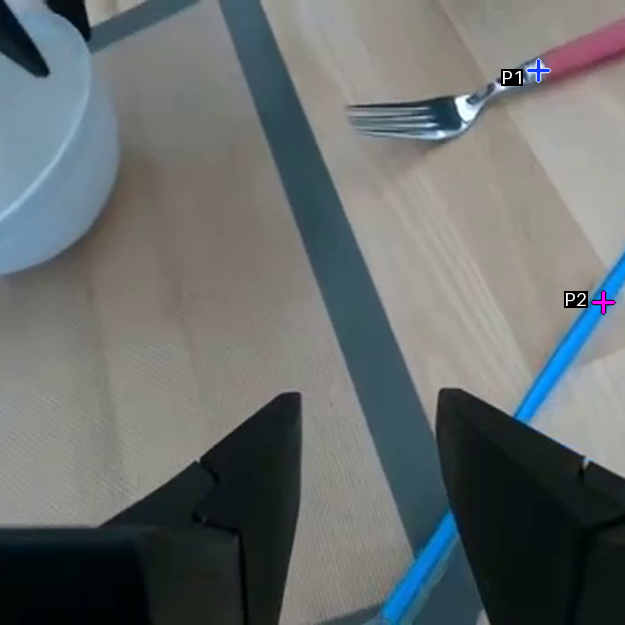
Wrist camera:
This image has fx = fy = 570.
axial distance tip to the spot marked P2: 12.6 centimetres.
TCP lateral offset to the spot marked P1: 10.1 centimetres to the right.
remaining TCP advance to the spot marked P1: 20.5 centimetres.
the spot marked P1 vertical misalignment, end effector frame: 7.2 centimetres up.
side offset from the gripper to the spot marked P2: 11.1 centimetres to the right.
